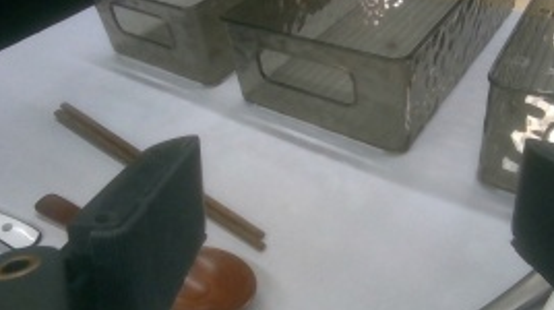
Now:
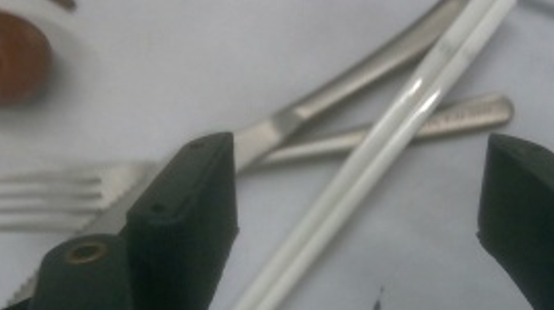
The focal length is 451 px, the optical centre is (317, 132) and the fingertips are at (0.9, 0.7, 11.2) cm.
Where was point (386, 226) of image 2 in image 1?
out of view
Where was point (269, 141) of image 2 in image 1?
out of view
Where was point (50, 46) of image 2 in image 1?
[255, 277]
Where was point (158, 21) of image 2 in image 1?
[327, 260]
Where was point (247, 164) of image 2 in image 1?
out of view
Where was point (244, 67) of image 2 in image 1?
[398, 300]
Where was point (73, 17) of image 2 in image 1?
[263, 256]
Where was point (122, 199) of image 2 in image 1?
out of view
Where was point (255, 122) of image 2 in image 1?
out of view
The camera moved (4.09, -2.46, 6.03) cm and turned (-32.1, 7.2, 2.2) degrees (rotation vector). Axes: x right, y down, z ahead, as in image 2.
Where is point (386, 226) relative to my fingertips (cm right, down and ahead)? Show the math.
Match in image 1: out of view, so can't triangulate
Depth by eye ≈ 16.2 cm
Right of the camera = (x − centre x) × depth ÷ focal length = (386 − 317) × 16.2 ÷ 451 = 2.5 cm
Down from the camera = (y − centre y) × depth ÷ focal length = (226 − 132) × 16.2 ÷ 451 = 3.4 cm
Offset = (right, down, depth) − fingertips = (2.5, 3.4, 16.2) − (0.9, 0.7, 11.2) = (1.6, 2.7, 5.0) cm
Between the fingers? no
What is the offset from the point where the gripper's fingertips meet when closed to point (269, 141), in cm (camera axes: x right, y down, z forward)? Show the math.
Match in image 1: out of view, so can't triangulate
Depth by eye ≈ 16.4 cm
Right of the camera = (x − centre x) × depth ÷ focal length = (269 − 317) × 16.4 ÷ 451 = -1.7 cm
Down from the camera = (y − centre y) × depth ÷ focal length = (141 − 132) × 16.4 ÷ 451 = 0.3 cm
Offset = (right, down, depth) − fingertips = (-1.7, 0.3, 16.4) − (0.9, 0.7, 11.2) = (-2.6, -0.4, 5.2) cm
Between the fingers? no
